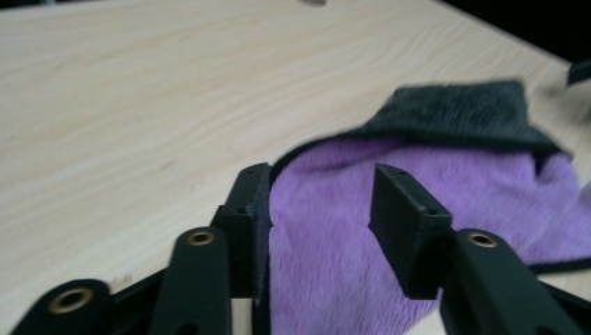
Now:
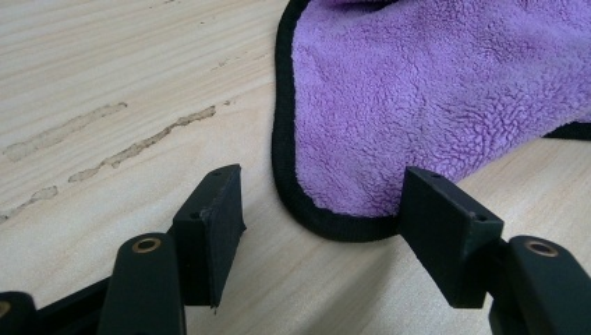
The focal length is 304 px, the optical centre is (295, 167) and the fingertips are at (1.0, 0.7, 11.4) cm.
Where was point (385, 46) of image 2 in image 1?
[339, 209]
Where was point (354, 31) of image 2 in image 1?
[315, 195]
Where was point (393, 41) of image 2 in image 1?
[346, 203]
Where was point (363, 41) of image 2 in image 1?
[322, 204]
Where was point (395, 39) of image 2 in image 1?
[347, 202]
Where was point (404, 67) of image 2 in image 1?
[354, 228]
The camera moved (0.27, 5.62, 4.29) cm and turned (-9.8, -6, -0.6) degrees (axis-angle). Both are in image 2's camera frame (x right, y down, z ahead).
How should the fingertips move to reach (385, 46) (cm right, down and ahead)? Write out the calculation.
In image 1: (339, 209)
Lens distortion: small
Without the rotation = (339, 209) rotated by (9.8, 6, 0.6) degrees = (371, 158)
Disparity in y = 158 − 46 = 112 px
Pixels from centre = 158 − 167 = -9 px
Depth = (focal length × move down − pixels from centre × move ahead) ÷ disparity = (304 × 5.62 − (-9) × 4.29) ÷ 112 = (1708.48 − (-38.61)) ÷ 112 = 1747.09 ÷ 112 = 15.6 cm
Right of the camera = (x − centre x) × depth ÷ focal length = (385 − 295) × 15.6 ÷ 304 = 4.6 cm
Down from the camera = (y − centre y) × depth ÷ focal length = (46 − 167) × 15.6 ÷ 304 = -6.2 cm
From the fingertips = (right, down, depth) − fingertips = (4.6, -6.2, 15.6) − (1.0, 0.7, 11.4) = (3.6, -6.9, 4.2) cm
If I closed now, would that point be between the fingertips? no
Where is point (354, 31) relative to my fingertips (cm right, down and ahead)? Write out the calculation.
In image 1: (315, 195)
Lens distortion: small
Without the rotation = (315, 195) rotated by (9.8, 6, 0.6) degrees = (347, 143)
Disparity in y = 143 − 31 = 112 px
Pixels from centre = 143 − 167 = -24 px
Depth = (focal length × move down − pixels from centre × move ahead) ÷ disparity = (304 × 5.62 − (-24) × 4.29) ÷ 112 = (1708.48 − (-102.96)) ÷ 112 = 1811.44 ÷ 112 = 16.2 cm
Right of the camera = (x − centre x) × depth ÷ focal length = (354 − 295) × 16.2 ÷ 304 = 3.1 cm
Down from the camera = (y − centre y) × depth ÷ focal length = (31 − 167) × 16.2 ÷ 304 = -7.2 cm
From the fingertips = (right, down, depth) − fingertips = (3.1, -7.2, 16.2) − (1.0, 0.7, 11.4) = (2.1, -7.9, 4.8) cm
If I closed now, would that point be between the fingertips? no
